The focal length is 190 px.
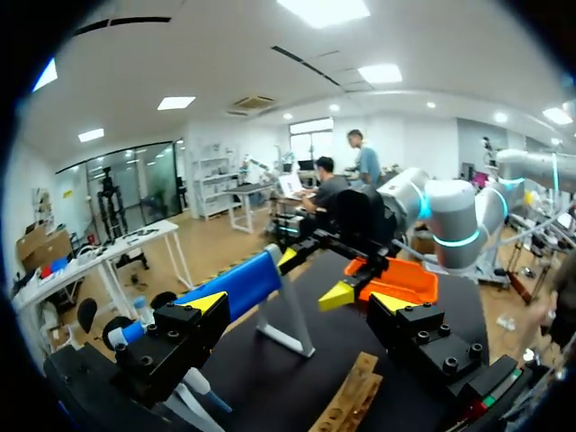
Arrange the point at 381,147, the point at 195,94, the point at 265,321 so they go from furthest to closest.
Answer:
the point at 381,147
the point at 195,94
the point at 265,321

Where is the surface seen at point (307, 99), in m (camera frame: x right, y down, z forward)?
(0.219, -2.790, 3.573)

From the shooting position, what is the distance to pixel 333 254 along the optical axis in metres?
0.830

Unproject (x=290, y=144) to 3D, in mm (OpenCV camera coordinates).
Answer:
(-255, -2866, 6353)

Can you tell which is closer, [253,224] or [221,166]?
[253,224]

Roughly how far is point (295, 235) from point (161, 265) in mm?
2073

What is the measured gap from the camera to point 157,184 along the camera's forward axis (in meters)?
4.356

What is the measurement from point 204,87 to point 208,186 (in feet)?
7.831

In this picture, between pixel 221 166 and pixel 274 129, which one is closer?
pixel 221 166

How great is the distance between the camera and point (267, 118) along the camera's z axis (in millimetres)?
4803

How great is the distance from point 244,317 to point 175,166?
5.231 meters

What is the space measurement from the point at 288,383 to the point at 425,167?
5338 mm

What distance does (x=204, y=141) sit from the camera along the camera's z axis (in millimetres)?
3987

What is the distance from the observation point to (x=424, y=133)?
147.57 inches

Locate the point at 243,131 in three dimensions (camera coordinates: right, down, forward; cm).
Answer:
(-155.1, -268.8, 487.6)

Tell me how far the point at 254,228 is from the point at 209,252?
1074 millimetres

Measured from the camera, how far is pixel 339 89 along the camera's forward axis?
3.011m

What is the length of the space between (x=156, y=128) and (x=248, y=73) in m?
3.234

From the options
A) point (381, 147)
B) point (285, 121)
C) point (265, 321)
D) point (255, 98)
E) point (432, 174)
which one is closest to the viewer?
point (265, 321)

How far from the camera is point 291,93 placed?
3182 millimetres

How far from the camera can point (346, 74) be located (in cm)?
229.6

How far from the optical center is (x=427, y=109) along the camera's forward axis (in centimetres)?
316.8

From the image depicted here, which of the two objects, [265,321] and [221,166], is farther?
[221,166]
